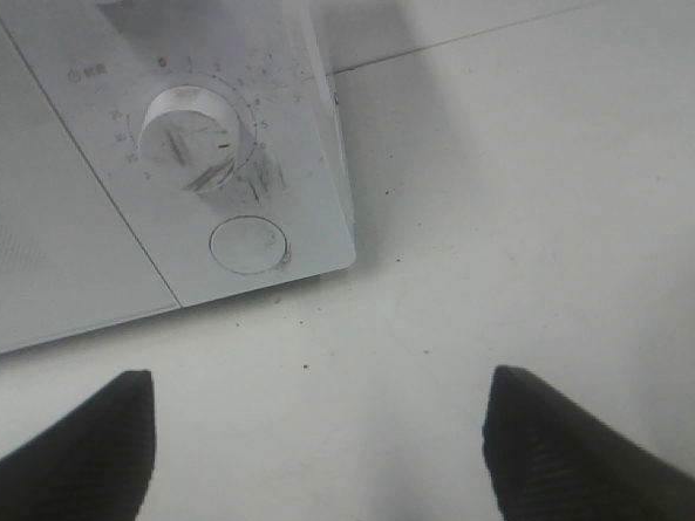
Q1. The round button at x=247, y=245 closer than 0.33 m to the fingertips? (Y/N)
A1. Y

